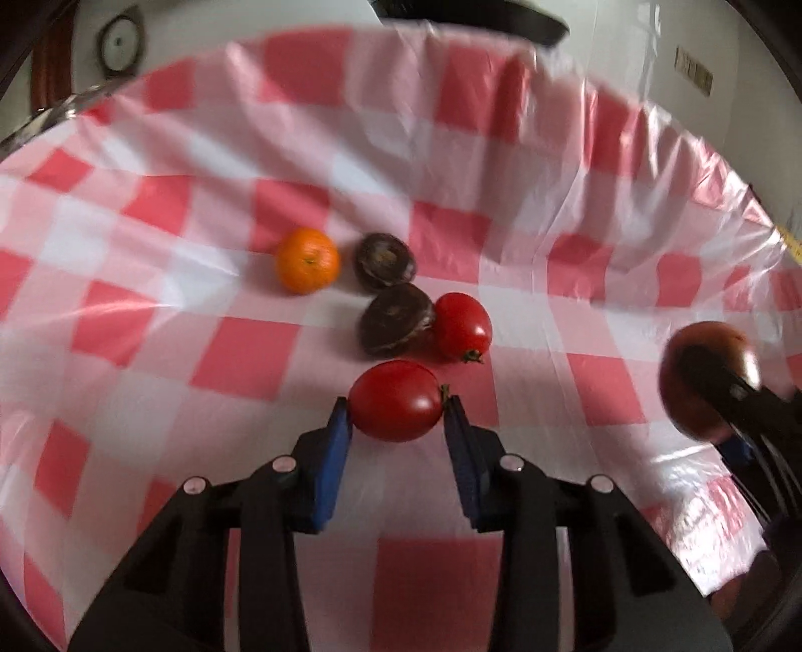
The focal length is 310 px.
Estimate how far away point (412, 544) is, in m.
0.10
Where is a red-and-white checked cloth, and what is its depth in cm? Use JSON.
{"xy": [250, 352], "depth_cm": 16.3}
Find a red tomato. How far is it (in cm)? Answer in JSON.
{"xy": [463, 327], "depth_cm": 15.6}
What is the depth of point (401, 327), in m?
0.15
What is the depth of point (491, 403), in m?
0.15
